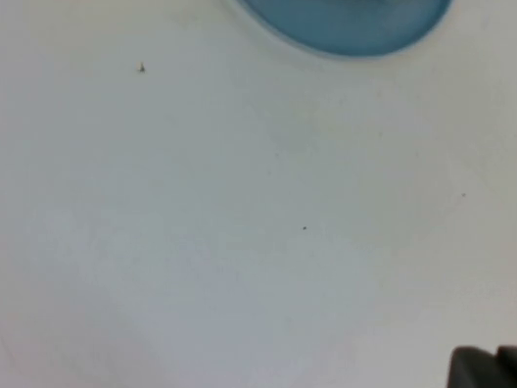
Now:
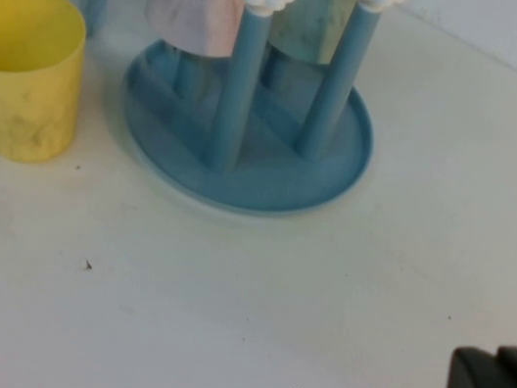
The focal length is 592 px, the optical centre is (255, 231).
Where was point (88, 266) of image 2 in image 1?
[141, 69]
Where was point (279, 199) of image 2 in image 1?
[340, 39]
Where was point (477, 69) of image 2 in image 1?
out of view
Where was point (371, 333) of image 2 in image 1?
[392, 193]
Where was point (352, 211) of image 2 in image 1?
[410, 67]
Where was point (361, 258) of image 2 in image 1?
[405, 118]
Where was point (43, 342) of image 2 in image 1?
[91, 133]
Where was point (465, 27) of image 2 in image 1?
out of view
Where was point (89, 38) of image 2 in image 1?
out of view
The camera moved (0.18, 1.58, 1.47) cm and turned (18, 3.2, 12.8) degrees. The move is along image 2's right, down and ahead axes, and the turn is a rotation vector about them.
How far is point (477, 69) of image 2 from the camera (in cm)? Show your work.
In image 1: out of view, so can't triangulate
Depth ≈ 55.6 cm
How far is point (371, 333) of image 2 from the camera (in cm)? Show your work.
In image 1: (392, 193)
Lens distortion: small
Corrected for the turn = (392, 193) rotated by (-18, -3.2, -12.8) degrees = (369, 353)
Disparity in y = 353 - 333 = 20 px
Pixels from centre = 353 - 231 = 122 px
Depth = (focal length * move down - pixels from centre * move ahead) / disparity = (592 * 1.58 - 122 * 1.47) / 20 = (935.36 - 179.34) / 20 = 756.02 / 20 = 37.8 cm
